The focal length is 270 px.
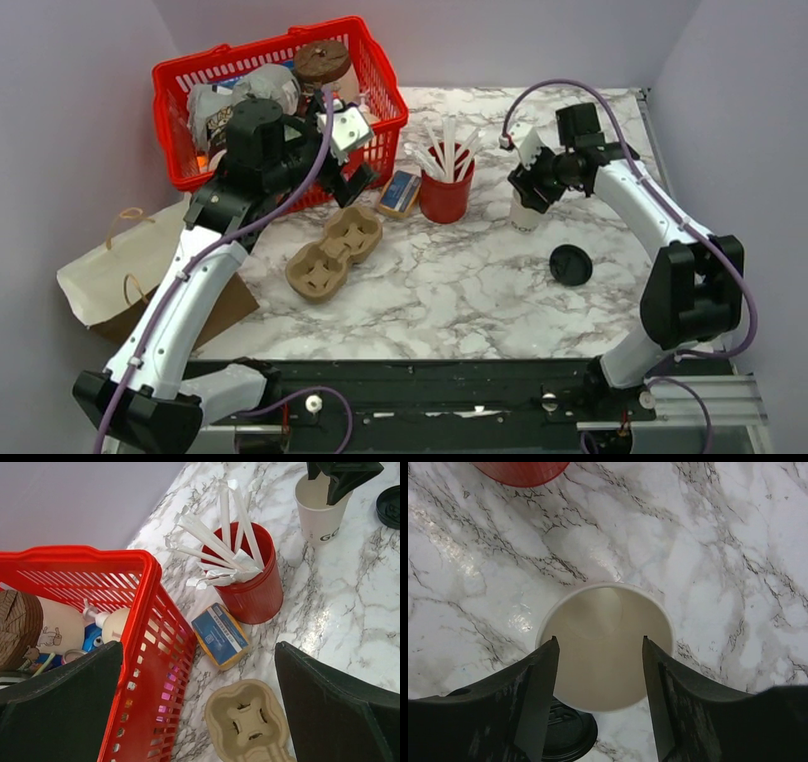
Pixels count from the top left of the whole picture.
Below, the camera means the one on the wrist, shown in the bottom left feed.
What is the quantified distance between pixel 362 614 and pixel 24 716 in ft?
1.560

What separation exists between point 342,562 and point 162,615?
33.7 centimetres

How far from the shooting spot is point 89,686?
0.110 metres

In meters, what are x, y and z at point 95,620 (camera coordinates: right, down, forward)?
(-0.186, 0.016, 0.488)

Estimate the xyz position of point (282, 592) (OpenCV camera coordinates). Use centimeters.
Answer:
(14.4, -3.4, 47.2)

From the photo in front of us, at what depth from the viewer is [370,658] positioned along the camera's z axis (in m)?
0.403

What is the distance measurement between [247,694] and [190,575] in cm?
28.6

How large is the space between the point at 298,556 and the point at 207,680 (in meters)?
0.287

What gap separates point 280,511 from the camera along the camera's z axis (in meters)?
0.561

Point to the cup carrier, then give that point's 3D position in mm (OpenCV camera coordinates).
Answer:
(252, 732), at (78, 178, 396)

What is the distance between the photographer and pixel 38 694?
7.9cm

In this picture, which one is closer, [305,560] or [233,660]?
[233,660]

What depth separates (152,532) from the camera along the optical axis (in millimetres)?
669

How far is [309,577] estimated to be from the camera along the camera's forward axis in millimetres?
487

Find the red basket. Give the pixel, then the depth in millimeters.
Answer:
[143,673], 329 millimeters

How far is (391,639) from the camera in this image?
1.321ft

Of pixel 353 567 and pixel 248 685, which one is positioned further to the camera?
pixel 353 567

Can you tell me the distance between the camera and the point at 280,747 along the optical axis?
1.129 ft

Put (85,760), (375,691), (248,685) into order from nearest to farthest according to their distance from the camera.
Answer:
(375,691) < (85,760) < (248,685)
